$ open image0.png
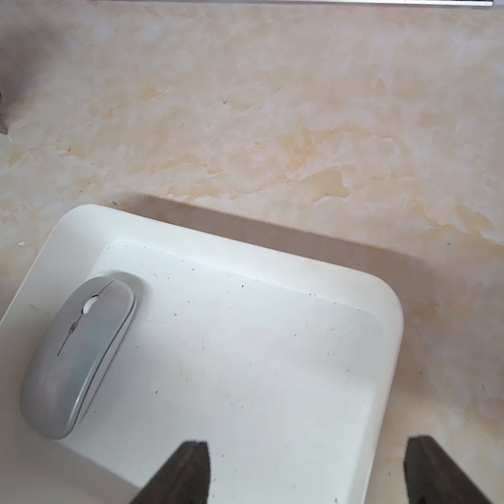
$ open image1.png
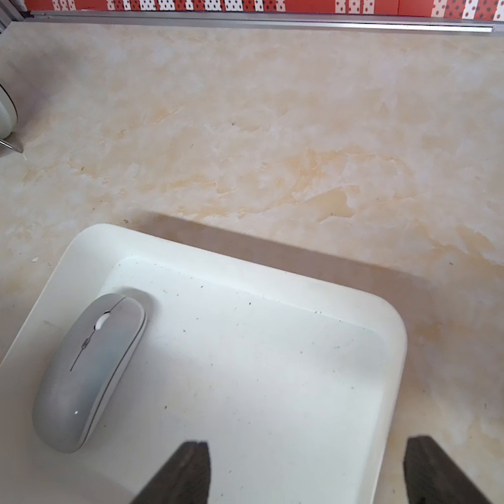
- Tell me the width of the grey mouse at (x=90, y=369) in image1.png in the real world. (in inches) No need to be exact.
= 2
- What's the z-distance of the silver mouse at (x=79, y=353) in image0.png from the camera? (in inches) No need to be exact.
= 9
